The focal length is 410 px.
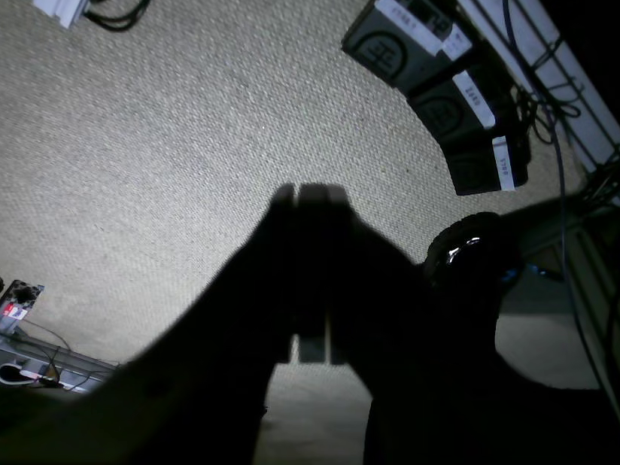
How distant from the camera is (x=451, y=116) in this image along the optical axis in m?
0.631

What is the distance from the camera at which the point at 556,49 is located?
19.84 inches

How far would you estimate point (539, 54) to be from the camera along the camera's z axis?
51.3cm

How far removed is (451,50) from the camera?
1.842 ft

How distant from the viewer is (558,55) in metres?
0.509

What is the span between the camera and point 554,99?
0.552 metres

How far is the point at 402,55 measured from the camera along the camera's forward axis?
1.892 ft
